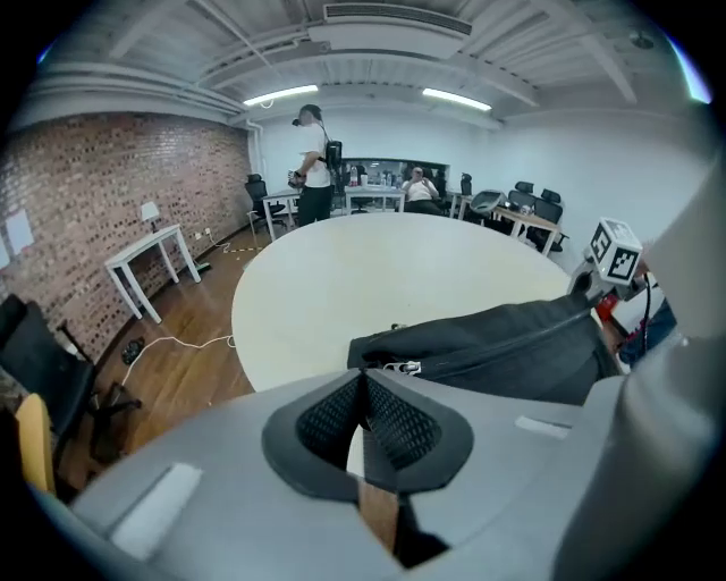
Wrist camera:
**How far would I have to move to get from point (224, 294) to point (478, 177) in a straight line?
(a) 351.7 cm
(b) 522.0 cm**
(b) 522.0 cm

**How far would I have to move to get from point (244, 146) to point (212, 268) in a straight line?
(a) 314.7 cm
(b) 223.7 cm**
(a) 314.7 cm

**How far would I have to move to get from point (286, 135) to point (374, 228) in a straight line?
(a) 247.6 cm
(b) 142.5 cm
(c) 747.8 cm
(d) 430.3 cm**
(d) 430.3 cm

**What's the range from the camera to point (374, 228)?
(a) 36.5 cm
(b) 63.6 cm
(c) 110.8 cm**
(b) 63.6 cm

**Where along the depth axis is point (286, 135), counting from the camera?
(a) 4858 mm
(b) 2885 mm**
(b) 2885 mm

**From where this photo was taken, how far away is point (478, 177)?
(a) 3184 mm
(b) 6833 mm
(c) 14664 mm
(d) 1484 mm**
(a) 3184 mm

